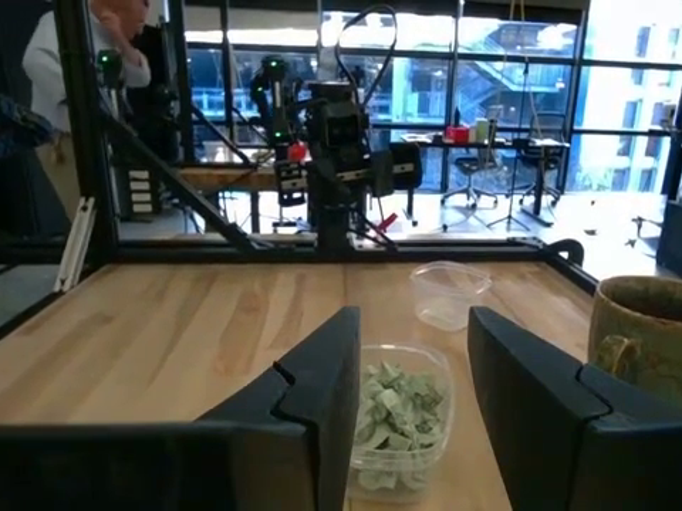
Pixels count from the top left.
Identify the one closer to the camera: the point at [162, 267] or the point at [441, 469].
The point at [441, 469].
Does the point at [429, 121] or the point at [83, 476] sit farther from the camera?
The point at [429, 121] is more distant.
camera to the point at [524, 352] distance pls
About 7.8 centimeters from the camera.
